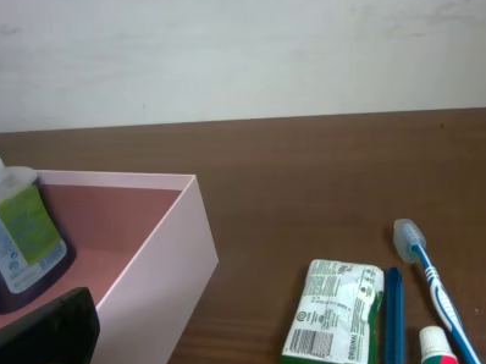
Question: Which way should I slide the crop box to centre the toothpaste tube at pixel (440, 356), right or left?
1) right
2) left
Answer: 1

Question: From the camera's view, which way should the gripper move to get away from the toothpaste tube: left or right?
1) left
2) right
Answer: 1

